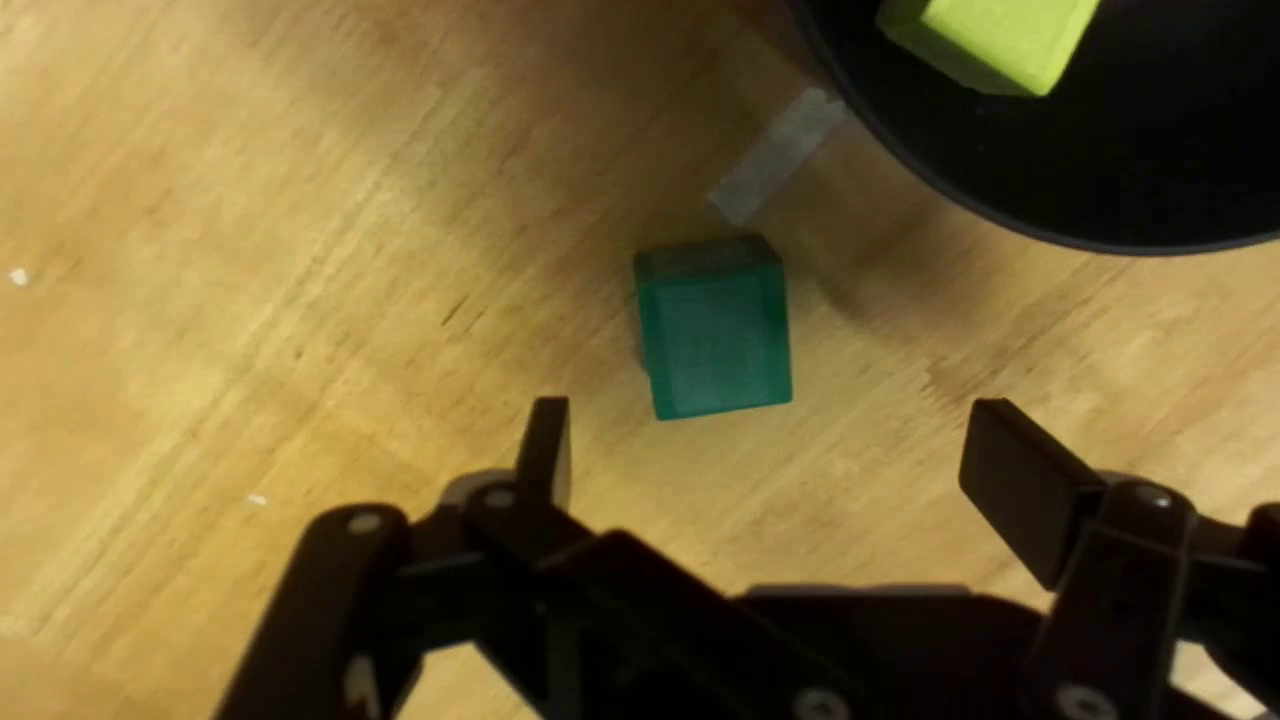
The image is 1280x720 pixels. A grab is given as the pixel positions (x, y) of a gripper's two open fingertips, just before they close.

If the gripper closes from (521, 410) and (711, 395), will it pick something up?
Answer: No

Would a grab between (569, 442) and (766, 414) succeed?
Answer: No

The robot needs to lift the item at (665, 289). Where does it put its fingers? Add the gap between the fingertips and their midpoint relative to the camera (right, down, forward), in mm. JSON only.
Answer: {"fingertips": [[602, 331], [812, 299]], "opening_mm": 60, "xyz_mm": [18, -14, 206]}

